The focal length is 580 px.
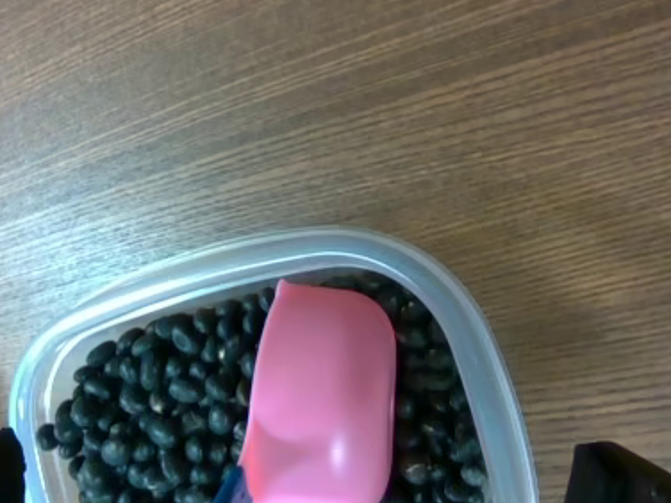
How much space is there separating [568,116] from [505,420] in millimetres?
113

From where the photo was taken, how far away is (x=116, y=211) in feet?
0.862

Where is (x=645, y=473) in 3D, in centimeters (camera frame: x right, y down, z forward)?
(4.3, 3.1, 8.2)

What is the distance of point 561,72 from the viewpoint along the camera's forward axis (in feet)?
0.674

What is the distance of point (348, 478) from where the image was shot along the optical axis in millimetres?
158

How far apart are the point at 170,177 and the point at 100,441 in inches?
4.55

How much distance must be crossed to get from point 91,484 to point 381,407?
10.5 centimetres

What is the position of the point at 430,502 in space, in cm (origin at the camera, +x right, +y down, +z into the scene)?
(2.9, 7.6, 17.5)

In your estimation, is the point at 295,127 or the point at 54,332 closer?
the point at 54,332

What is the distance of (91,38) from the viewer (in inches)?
10.39

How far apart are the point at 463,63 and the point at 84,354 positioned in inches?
6.75

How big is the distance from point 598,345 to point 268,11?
180 millimetres

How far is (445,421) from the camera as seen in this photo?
0.179 metres

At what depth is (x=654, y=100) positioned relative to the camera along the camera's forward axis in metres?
0.197

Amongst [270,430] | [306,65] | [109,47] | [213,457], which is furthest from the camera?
[109,47]

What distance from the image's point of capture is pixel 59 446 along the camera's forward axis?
194 mm

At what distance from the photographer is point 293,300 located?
0.171 meters

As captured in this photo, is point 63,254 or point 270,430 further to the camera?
point 63,254

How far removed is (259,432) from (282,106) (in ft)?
0.446

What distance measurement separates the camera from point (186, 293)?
0.185 m

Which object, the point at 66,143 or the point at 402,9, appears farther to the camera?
the point at 66,143

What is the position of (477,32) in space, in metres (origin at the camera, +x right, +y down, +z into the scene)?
(0.051, -0.079, 0.213)

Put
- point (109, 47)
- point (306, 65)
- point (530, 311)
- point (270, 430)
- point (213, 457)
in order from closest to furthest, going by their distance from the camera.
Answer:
point (270, 430) → point (213, 457) → point (530, 311) → point (306, 65) → point (109, 47)
